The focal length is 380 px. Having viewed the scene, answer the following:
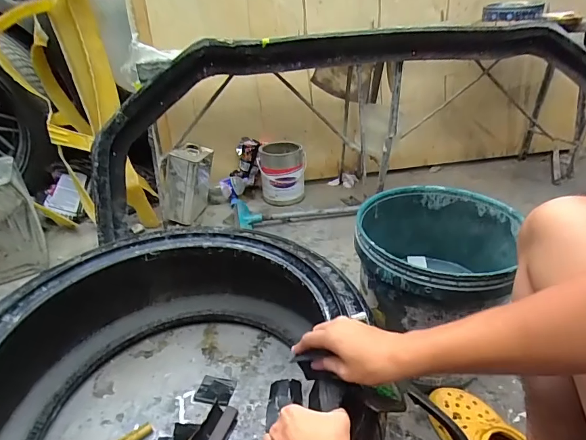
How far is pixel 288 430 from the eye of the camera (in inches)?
15.44

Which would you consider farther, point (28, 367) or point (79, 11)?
point (79, 11)

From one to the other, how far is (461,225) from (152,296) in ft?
2.498

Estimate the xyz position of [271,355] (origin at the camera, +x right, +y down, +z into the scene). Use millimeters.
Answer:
(-48, 304, 862)

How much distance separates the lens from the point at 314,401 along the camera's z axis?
1.510 feet

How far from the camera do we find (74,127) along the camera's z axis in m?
1.442

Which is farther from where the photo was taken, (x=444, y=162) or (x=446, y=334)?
(x=444, y=162)

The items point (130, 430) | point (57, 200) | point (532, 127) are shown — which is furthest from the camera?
point (532, 127)

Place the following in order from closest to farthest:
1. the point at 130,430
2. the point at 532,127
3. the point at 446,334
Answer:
1. the point at 446,334
2. the point at 130,430
3. the point at 532,127

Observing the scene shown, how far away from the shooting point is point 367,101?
1.335m

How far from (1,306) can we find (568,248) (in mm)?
842

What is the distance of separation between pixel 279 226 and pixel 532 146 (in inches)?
49.98

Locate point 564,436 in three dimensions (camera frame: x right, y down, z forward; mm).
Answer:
(324, 259, 458)

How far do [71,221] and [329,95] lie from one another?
104.6 cm

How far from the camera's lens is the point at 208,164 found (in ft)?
4.763

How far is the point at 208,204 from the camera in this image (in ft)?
4.947

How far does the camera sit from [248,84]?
121.4cm

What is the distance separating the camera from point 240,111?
137.0 centimetres

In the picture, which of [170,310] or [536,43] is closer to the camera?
[170,310]

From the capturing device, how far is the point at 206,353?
34.20 inches

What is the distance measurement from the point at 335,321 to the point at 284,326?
448 mm

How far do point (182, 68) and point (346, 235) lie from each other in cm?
70.2

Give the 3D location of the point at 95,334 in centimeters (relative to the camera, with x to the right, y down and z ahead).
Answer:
(-44.7, 25.8, 86.4)
